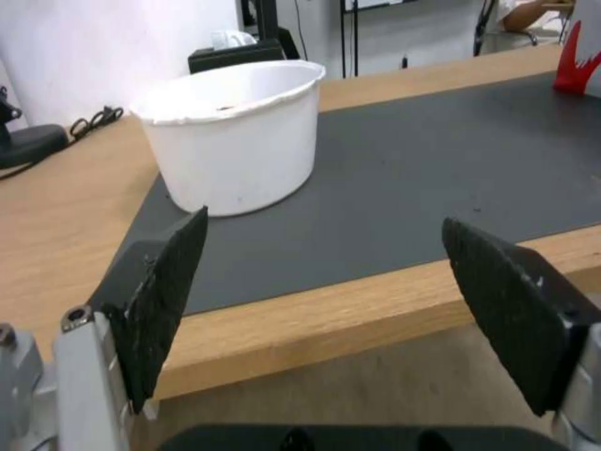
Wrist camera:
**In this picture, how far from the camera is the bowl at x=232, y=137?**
28.2 cm

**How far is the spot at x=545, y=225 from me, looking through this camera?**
27.3 cm

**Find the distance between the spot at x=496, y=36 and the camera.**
188.5 cm

